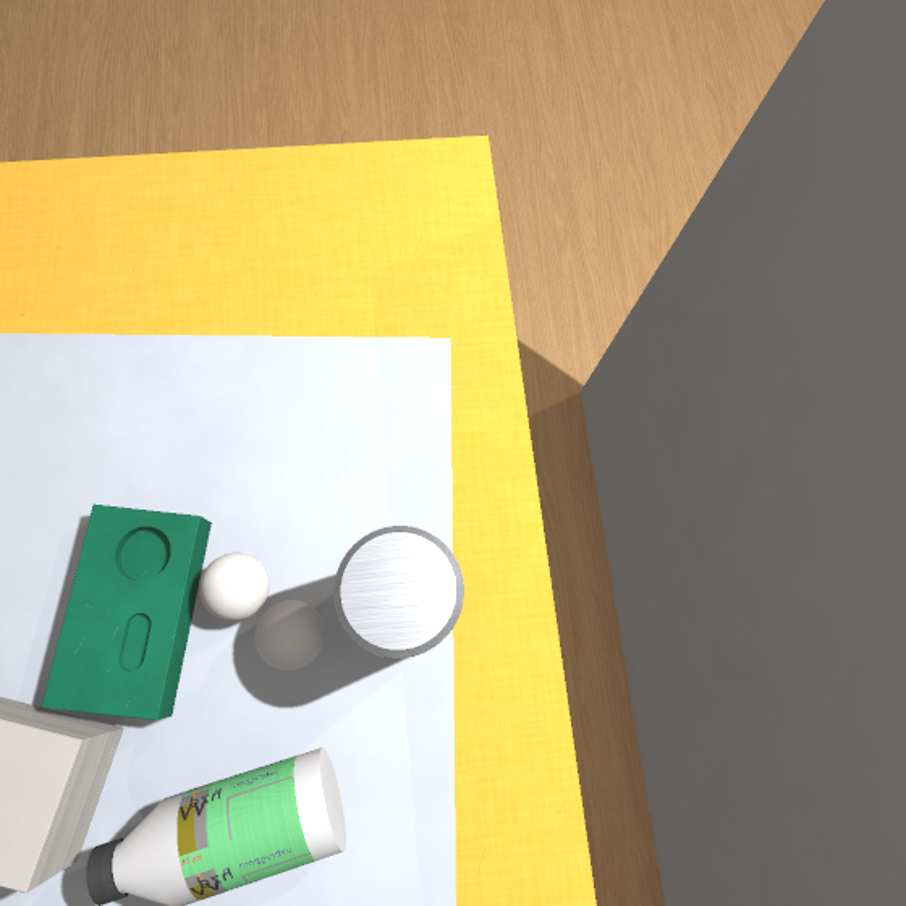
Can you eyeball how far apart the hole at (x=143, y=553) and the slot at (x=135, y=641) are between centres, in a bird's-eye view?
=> 5 centimetres
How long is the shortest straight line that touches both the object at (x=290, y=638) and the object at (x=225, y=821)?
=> 5 centimetres
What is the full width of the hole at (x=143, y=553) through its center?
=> 3 centimetres
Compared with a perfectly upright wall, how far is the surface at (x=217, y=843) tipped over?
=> 89 degrees
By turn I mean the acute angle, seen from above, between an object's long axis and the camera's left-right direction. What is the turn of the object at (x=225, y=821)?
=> 17 degrees
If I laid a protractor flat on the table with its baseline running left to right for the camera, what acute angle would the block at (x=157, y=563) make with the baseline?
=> 84 degrees
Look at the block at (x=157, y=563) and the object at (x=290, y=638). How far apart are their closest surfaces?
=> 5 centimetres
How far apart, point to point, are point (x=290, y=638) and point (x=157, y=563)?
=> 11 centimetres
